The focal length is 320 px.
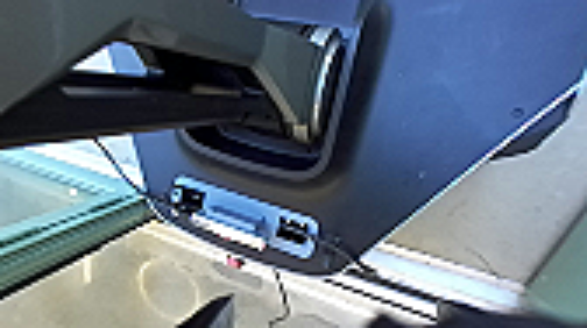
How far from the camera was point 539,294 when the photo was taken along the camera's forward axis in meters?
0.562

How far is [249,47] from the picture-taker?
0.202m

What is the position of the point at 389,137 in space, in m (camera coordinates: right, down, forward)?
(0.108, -0.029, 0.352)

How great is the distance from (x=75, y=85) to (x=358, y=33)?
0.250 metres

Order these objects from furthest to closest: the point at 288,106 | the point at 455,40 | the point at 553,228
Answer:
1. the point at 553,228
2. the point at 455,40
3. the point at 288,106

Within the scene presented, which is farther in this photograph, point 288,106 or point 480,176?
point 480,176

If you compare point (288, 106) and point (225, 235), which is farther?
point (225, 235)

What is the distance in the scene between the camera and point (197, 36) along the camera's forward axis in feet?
0.511

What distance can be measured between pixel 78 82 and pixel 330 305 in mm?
699

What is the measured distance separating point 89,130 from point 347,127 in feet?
0.910

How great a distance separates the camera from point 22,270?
1.878ft

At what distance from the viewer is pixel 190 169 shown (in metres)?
0.447

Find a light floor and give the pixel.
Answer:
[113,284]

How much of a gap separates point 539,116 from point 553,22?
0.089 m

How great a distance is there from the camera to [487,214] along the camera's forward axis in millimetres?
579

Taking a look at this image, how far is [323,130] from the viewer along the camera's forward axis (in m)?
0.342

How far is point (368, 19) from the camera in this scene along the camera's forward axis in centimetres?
34.0

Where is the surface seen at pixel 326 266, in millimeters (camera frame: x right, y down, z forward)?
(43, 130, 395)
